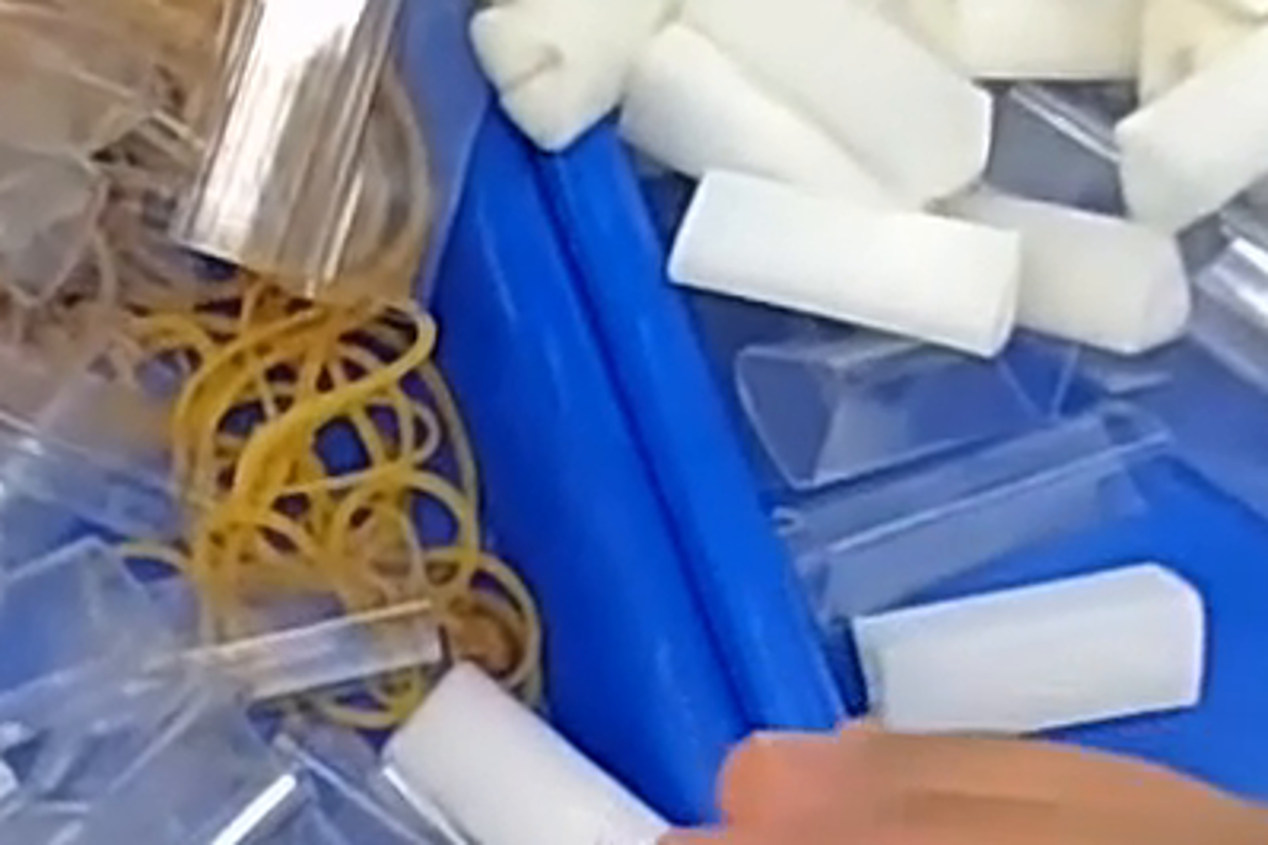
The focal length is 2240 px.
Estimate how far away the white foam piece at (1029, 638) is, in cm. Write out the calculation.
Endpoints: (865, 688), (1206, 629)
Physical size ≈ 4.8 cm
Size in the image = √((1206 - 865)² + (688 - 629)²) = 346 px
Distance = focal length × physical size / size in the image = 2240 × 4.8 / 346 = 31.1 cm
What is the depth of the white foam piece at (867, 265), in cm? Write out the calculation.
Endpoints: (681, 218), (1017, 298)
Physical size ≈ 4.7 cm
Size in the image = √((1017 - 681)² + (298 - 218)²) = 345 px
Distance = focal length × physical size / size in the image = 2240 × 4.7 / 345 = 30.5 cm
